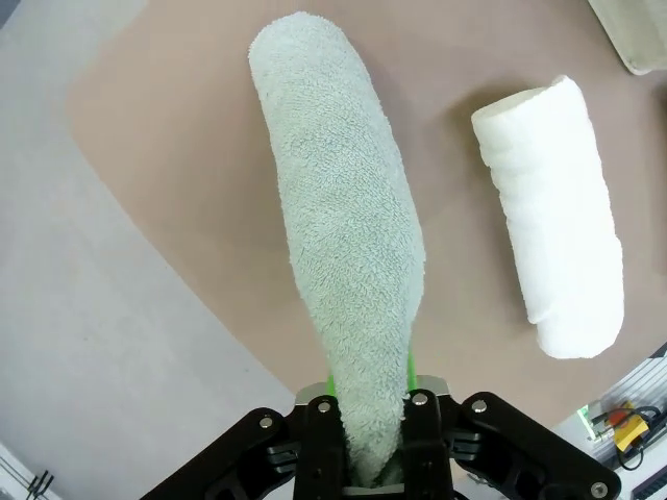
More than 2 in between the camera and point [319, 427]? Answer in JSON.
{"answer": true}
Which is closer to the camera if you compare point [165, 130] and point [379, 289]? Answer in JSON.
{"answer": "point [379, 289]"}
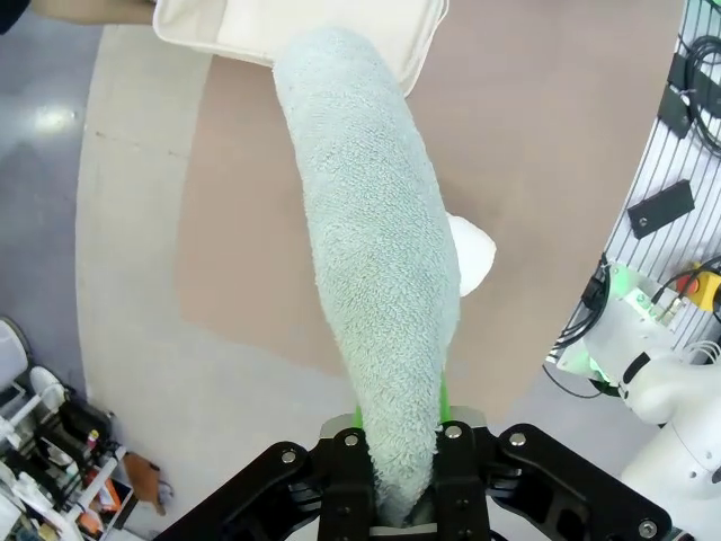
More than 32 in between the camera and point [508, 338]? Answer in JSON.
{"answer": false}
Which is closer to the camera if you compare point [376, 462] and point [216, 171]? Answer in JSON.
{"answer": "point [376, 462]"}
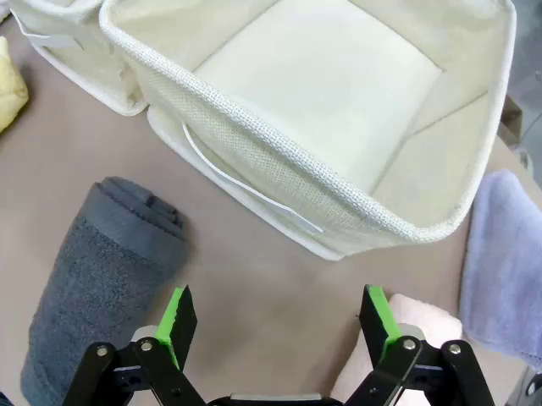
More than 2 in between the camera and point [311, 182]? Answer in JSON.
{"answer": true}
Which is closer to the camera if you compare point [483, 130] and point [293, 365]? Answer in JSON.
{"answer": "point [483, 130]"}
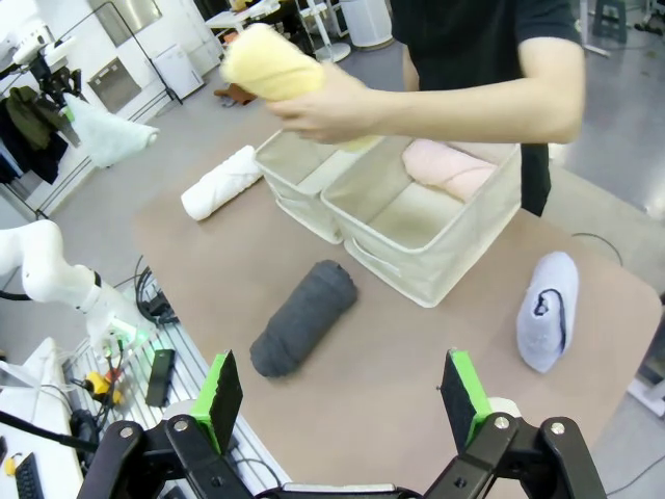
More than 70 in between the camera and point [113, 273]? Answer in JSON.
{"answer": true}
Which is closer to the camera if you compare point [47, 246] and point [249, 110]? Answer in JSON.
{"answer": "point [47, 246]"}
